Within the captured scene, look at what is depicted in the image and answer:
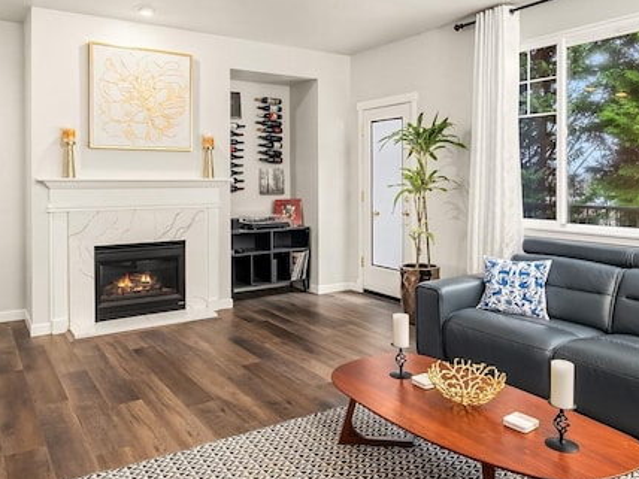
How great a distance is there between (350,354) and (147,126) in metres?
2.81

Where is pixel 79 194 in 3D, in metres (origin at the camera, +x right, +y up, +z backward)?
(-2.08, 0.39, -4.83)

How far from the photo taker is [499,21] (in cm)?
459

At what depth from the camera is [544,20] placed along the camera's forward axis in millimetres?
4510

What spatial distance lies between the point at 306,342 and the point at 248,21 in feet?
9.63

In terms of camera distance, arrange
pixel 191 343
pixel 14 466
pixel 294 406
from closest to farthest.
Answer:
pixel 14 466, pixel 294 406, pixel 191 343

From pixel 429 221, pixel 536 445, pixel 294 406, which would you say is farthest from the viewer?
pixel 429 221

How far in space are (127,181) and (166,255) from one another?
32.0 inches

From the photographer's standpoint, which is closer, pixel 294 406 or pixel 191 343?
pixel 294 406

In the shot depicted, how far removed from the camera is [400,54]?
5.88 m

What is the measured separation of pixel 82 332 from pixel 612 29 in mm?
4736

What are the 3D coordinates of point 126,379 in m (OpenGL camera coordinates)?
(-1.28, -0.93, -3.66)

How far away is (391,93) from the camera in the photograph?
19.7 feet

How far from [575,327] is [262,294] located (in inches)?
150

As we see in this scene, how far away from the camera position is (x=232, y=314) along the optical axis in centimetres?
557

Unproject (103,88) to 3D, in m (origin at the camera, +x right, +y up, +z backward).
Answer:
(-1.90, 1.32, -4.94)

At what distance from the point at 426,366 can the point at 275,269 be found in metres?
3.95

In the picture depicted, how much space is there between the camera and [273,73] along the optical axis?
19.8 ft

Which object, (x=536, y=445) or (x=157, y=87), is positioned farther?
(x=157, y=87)

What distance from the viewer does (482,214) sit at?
15.6 feet

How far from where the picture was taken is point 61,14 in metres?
4.77

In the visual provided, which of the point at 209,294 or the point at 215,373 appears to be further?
the point at 209,294

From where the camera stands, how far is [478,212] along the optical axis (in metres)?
4.77
